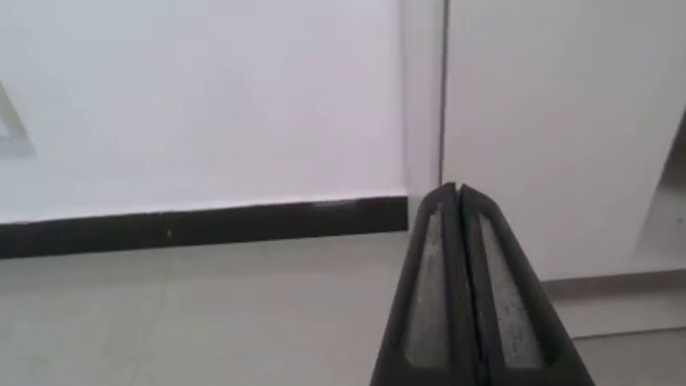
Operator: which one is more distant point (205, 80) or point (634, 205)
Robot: point (205, 80)
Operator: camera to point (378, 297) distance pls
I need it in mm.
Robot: 721
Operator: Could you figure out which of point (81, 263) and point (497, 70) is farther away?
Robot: point (81, 263)
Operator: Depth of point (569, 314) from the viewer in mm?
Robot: 653
